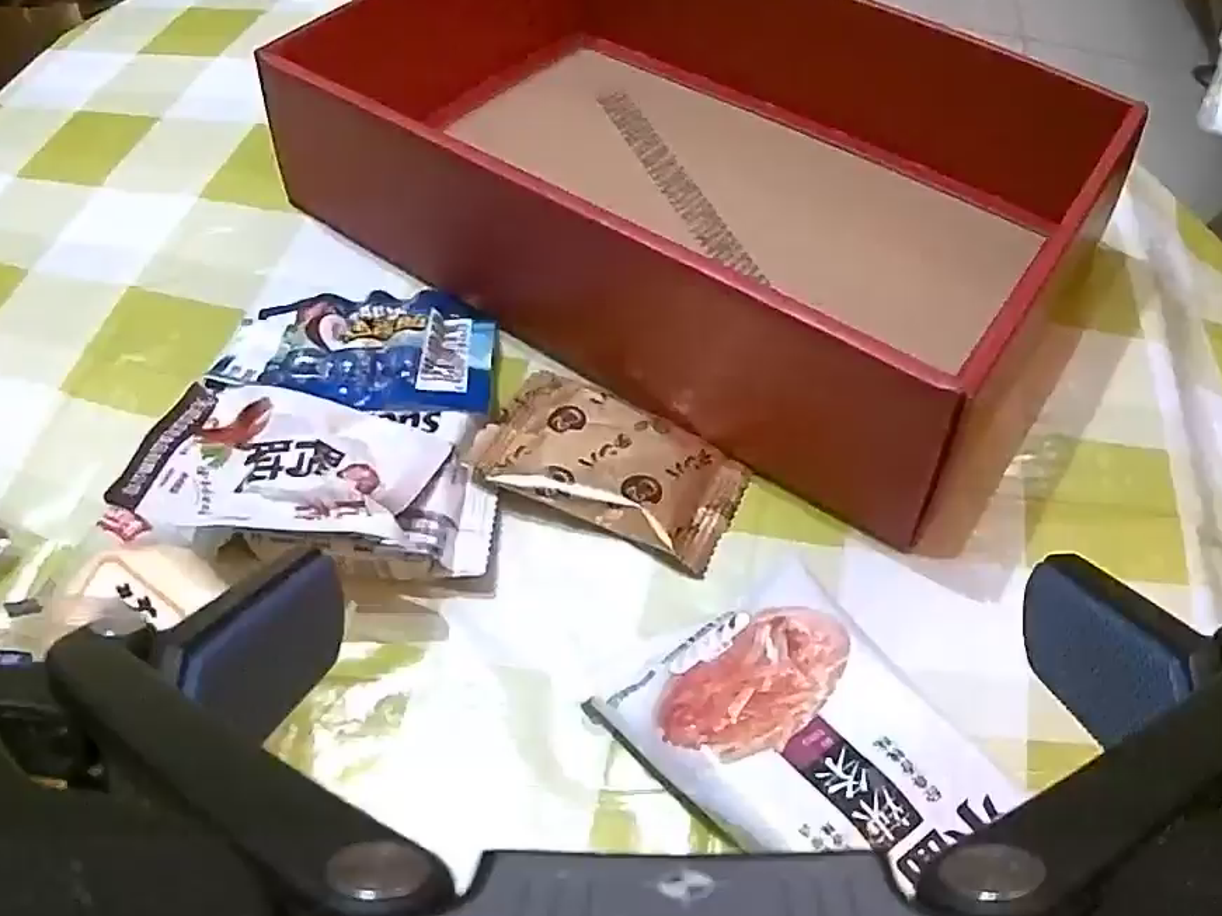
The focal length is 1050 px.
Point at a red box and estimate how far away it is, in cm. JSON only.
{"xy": [669, 157], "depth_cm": 43.2}
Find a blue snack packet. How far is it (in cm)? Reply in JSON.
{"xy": [380, 352], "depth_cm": 32.5}
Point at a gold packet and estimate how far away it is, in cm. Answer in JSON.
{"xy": [568, 448], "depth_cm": 30.9}
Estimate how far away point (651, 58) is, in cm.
48.5
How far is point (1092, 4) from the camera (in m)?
1.176
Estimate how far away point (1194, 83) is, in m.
1.059
